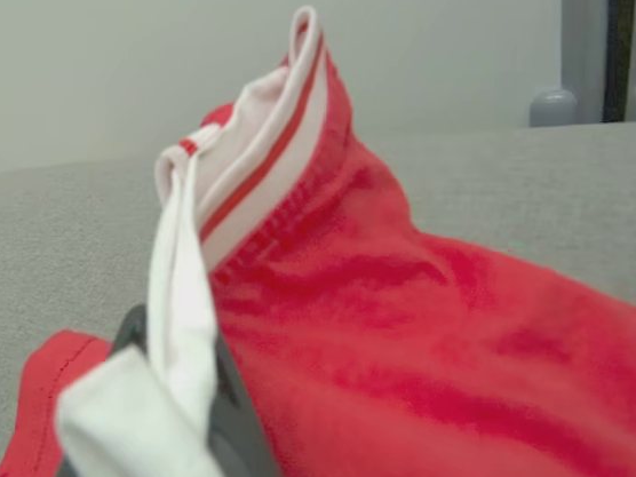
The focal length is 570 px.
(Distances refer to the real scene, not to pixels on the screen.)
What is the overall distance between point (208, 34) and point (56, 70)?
0.249 m

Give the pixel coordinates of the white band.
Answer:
[179,423]

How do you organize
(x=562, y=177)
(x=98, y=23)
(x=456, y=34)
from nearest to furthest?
(x=562, y=177)
(x=456, y=34)
(x=98, y=23)

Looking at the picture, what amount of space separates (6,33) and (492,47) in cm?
60.6

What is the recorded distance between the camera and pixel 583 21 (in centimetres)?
56.5

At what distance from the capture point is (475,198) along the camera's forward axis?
308 mm

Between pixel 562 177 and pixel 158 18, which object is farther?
pixel 158 18

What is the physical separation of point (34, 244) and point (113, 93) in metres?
0.422

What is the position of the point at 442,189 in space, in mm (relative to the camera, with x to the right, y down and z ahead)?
(63, -25, 326)

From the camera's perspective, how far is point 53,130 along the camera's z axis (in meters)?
0.822

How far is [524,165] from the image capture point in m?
0.332

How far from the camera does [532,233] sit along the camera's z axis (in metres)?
0.267

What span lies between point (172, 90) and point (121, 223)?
38.6 centimetres

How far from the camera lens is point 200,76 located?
68.9 cm

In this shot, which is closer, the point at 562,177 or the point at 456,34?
the point at 562,177

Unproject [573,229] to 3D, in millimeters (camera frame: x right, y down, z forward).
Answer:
(104, -3, 266)

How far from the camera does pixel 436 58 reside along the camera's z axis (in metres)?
0.613

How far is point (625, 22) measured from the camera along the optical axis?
56.0cm
